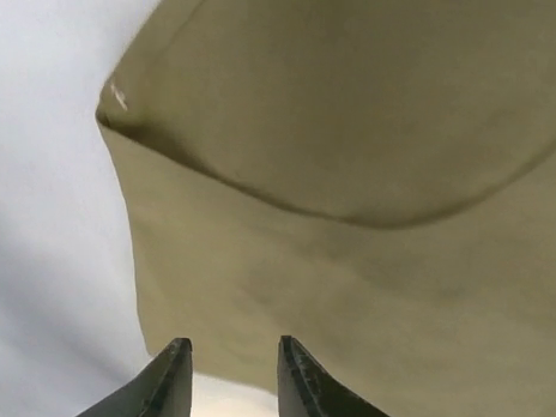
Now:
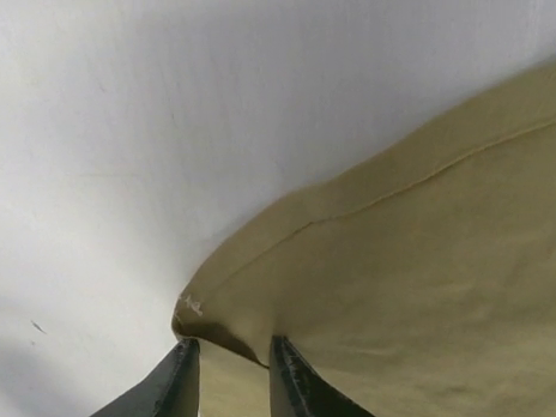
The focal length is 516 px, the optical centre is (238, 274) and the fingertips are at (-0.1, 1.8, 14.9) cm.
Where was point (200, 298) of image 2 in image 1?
[125, 88]
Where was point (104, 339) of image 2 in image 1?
[45, 166]
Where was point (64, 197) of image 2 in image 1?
[8, 8]
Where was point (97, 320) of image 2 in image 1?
[39, 145]
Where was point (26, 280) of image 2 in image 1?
out of view
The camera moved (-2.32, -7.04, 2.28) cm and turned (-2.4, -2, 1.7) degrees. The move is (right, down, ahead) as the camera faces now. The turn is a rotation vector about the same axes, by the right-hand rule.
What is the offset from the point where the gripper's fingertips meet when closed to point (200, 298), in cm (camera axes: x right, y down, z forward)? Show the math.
Match in image 1: (125, 88)
Lens distortion: small
With the camera's turn undone = (125, 88) rotated by (2.4, 2, -1.7) degrees = (136, 68)
Disparity in y = 68 − 298 = -230 px
Pixels from centre = 68 − 274 = -206 px
Depth = (focal length × move down − pixels from centre × move ahead) ÷ disparity = (516 × (-7.04) − (-206) × 2.28) ÷ (-230) = (-3632.64 − (-469.68)) ÷ (-230) = -3162.96 ÷ (-230) = 13.8 cm
Right of the camera = (x − centre x) × depth ÷ focal length = (200 − 238) × 13.8 ÷ 516 = -1.0 cm
Down from the camera = (y − centre y) × depth ÷ focal length = (298 − 274) × 13.8 ÷ 516 = 0.6 cm
Offset = (right, down, depth) − fingertips = (-1.0, 0.6, 13.8) − (-0.1, 1.8, 14.9) = (-0.9, -1.2, -1.1) cm
If I closed now, would that point be between the fingertips? maybe
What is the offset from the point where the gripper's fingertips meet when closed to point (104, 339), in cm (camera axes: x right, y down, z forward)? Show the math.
Match in image 1: (45, 166)
Lens distortion: small
With the camera's turn undone = (45, 166) rotated by (2.4, 2, -1.7) degrees = (60, 150)
Disparity in y = 150 − 339 = -189 px
Pixels from centre = 150 − 274 = -124 px
Depth = (focal length × move down − pixels from centre × move ahead) ÷ disparity = (516 × (-7.04) − (-124) × 2.28) ÷ (-189) = (-3632.64 − (-282.72)) ÷ (-189) = -3349.92 ÷ (-189) = 17.7 cm
Right of the camera = (x − centre x) × depth ÷ focal length = (104 − 238) × 17.7 ÷ 516 = -4.6 cm
Down from the camera = (y − centre y) × depth ÷ focal length = (339 − 274) × 17.7 ÷ 516 = 2.2 cm
Offset = (right, down, depth) − fingertips = (-4.6, 2.2, 17.7) − (-0.1, 1.8, 14.9) = (-4.5, 0.4, 2.8) cm
If I closed now, would that point be between the fingertips? no
